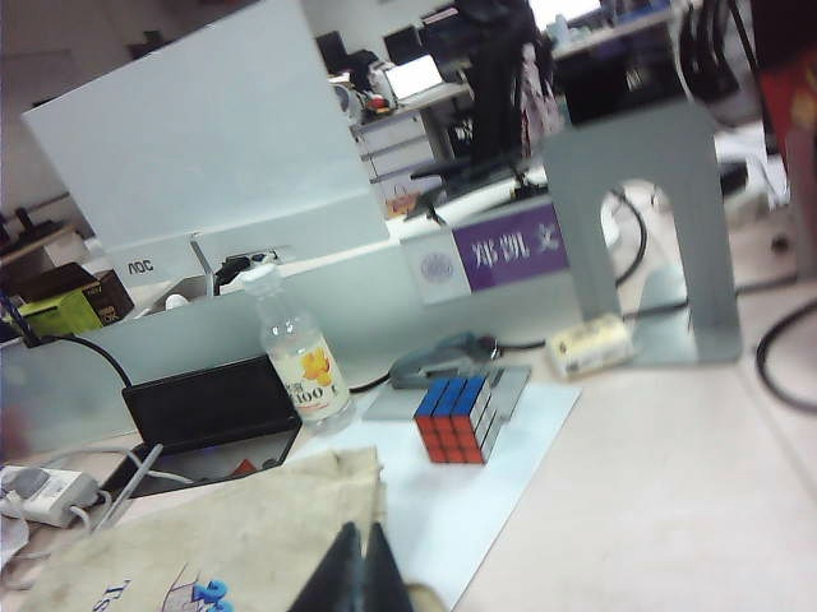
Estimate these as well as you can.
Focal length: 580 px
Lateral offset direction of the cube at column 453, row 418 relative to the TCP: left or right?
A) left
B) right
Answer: B
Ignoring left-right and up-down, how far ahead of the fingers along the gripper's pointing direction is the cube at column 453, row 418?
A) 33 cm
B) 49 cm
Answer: A
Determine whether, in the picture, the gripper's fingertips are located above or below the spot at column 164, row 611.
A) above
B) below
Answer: A
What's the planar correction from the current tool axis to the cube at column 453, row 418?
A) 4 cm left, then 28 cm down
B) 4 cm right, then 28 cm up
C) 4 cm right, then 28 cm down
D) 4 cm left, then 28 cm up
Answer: C
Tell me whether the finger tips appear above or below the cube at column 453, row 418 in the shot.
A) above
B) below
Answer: B
